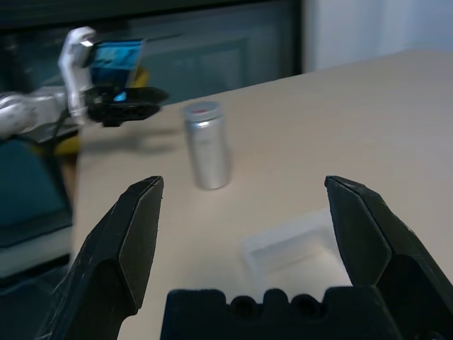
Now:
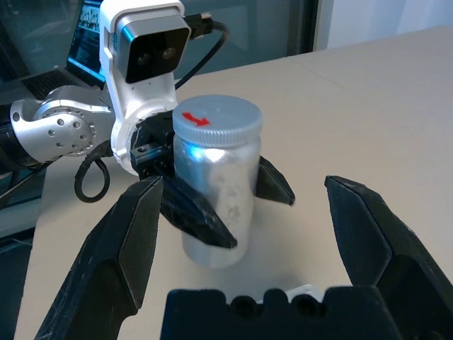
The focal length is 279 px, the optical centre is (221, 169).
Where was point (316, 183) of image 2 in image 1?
[328, 168]
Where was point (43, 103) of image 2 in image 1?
moved
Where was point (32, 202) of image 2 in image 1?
[40, 238]
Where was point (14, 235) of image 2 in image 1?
[22, 273]
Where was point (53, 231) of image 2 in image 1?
[91, 222]
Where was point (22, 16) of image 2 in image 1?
[42, 62]
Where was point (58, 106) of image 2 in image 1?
moved
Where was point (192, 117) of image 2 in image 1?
moved
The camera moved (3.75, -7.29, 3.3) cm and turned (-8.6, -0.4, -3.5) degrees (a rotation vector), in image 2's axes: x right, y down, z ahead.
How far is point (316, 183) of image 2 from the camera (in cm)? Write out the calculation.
Same point in image 1: (328, 168)
Lens distortion: small
With the camera's turn undone = (328, 168) rotated by (8.6, 0.4, 3.5) degrees = (332, 132)
Disparity in y = 132 - 183 = -51 px
Pixels from centre = 132 - 169 = -37 px
Depth = (focal length · move down - pixels from centre · move ahead) / disparity = (279 · (-7.29) - (-37) · 3.3) / (-51) = (-2033.91 - (-122.1)) / (-51) = -1911.81 / (-51) = 37.5 cm
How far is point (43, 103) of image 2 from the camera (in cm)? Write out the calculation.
Same point in image 1: it moved, so can't triangulate
Depth by eye ≈ 25.1 cm
